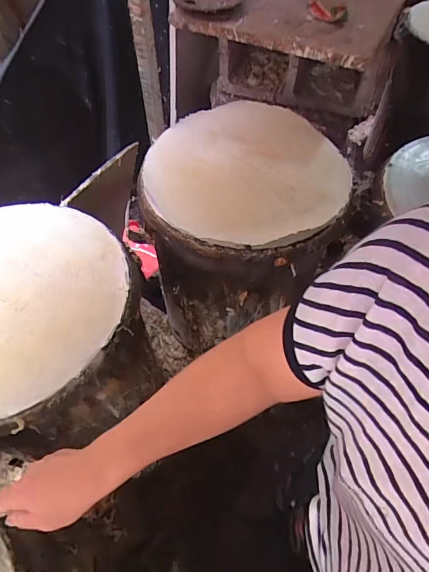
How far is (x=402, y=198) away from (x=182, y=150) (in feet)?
1.341

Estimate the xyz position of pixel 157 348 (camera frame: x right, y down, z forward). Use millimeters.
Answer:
(-154, 168, 1091)

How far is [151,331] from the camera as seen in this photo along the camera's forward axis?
1208 millimetres

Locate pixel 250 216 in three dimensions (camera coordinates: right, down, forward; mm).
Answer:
(61, -116, 679)

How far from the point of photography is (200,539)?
116.5 centimetres

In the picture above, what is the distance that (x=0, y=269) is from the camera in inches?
24.55

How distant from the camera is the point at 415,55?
1234mm

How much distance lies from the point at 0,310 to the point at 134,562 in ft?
2.935

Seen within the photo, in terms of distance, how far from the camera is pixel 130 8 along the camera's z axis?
3.383 feet

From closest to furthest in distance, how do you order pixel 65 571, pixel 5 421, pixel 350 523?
pixel 350 523
pixel 5 421
pixel 65 571

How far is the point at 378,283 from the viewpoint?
0.854 ft

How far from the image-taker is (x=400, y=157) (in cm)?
77.1

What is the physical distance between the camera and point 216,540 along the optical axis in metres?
1.169

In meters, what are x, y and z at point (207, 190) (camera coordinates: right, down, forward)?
(-0.013, -0.170, 0.718)

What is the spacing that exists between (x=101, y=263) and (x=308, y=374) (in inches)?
16.20

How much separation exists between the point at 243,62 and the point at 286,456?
1.114 metres

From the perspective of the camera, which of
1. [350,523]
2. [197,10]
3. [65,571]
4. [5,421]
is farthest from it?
[197,10]

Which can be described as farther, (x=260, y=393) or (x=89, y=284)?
(x=89, y=284)

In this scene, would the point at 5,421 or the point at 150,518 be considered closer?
the point at 5,421

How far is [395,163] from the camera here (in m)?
0.766

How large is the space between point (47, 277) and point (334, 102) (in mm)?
818

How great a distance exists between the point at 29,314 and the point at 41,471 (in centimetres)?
24.3

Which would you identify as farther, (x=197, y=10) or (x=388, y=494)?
(x=197, y=10)
